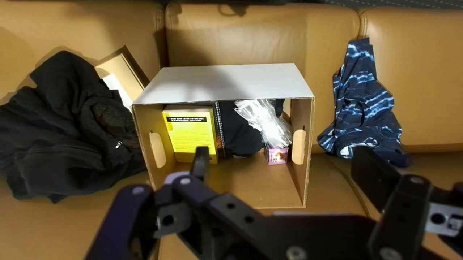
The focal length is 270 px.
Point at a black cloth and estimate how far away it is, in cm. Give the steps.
Position in the image: (72, 137)
Edges: (43, 62), (80, 195)
Span in pixels = √((80 − 43)² + (195 − 62)²) = 138 px
True span ≈ 36.5 cm
Depth = focal length × true span / span in pixels = 270 × 36.5 / 138 = 71.4 cm
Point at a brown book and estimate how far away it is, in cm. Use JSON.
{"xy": [120, 74], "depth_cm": 74.2}
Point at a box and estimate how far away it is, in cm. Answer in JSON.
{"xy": [221, 83], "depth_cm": 66.0}
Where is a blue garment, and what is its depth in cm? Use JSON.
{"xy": [372, 115], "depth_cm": 84.1}
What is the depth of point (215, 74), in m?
0.715
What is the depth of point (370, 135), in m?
0.872
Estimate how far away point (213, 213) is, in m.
0.088
